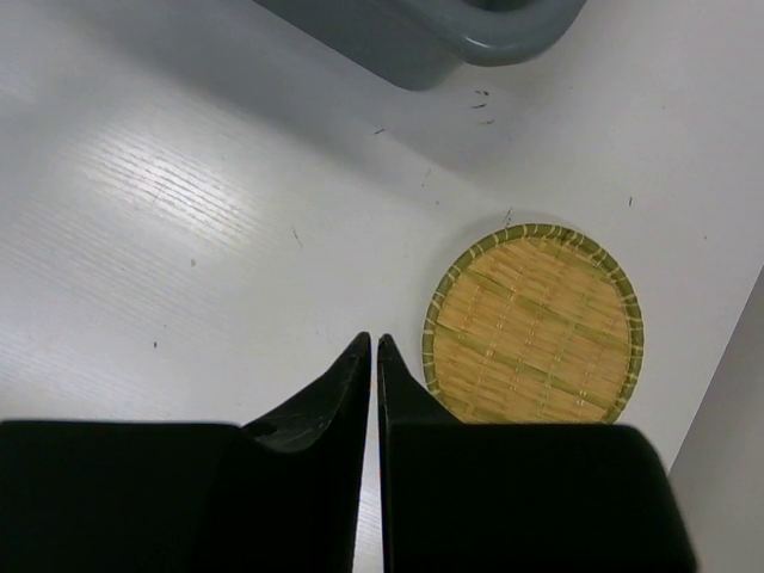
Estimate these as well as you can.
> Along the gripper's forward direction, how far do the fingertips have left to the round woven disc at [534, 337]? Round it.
12 cm
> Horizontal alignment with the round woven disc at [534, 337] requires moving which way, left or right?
right
